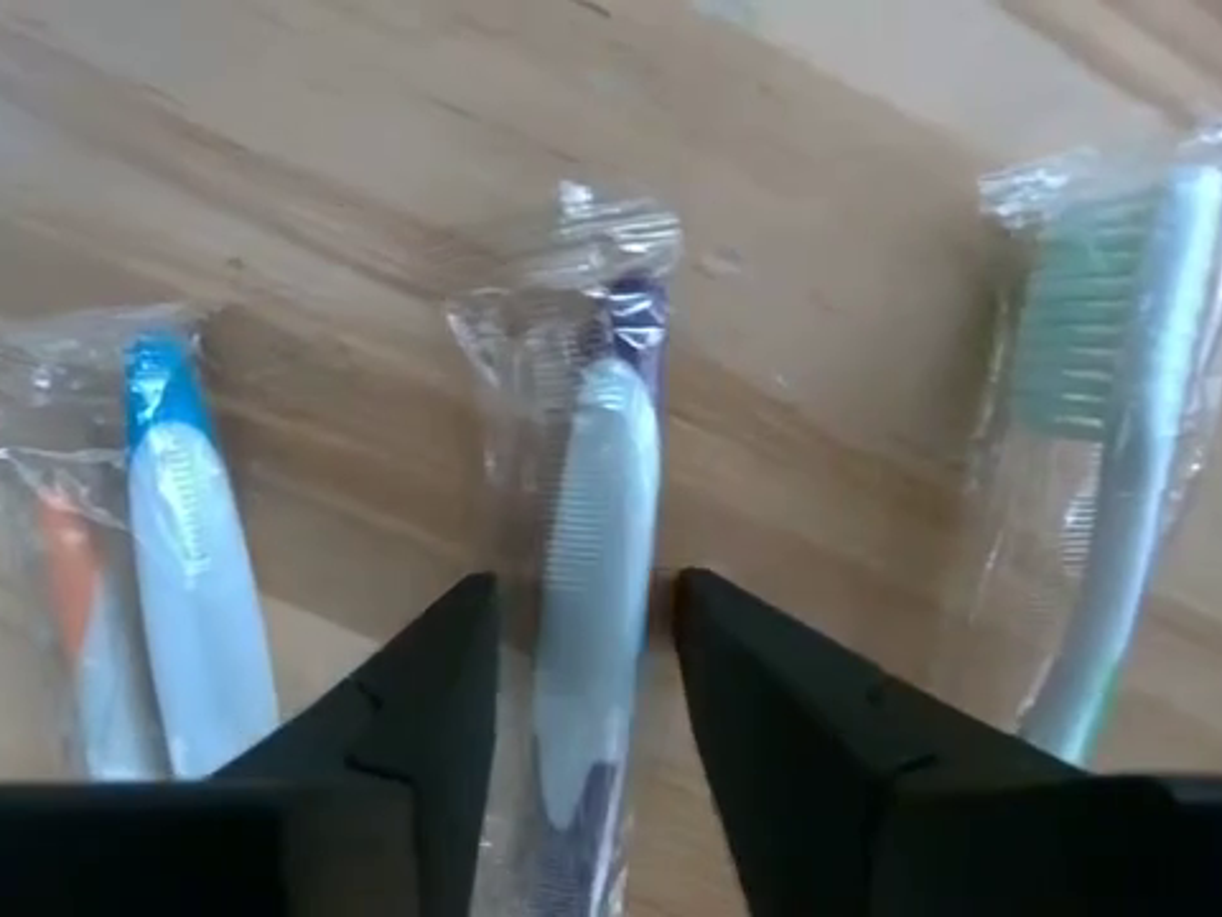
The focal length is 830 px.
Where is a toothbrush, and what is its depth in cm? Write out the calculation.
Position in the image: (197, 589)
Edges: (139, 562), (245, 543)
Apparent span = sqrt((245 - 139)^2 + (562 - 543)^2) = 108 px
True span ≈ 1.2 cm
Depth = focal length * true span / apparent span = 830 * 1.2 / 108 = 9.2 cm
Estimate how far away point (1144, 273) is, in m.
0.08
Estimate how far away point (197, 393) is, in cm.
9.7
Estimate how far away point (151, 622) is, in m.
0.10
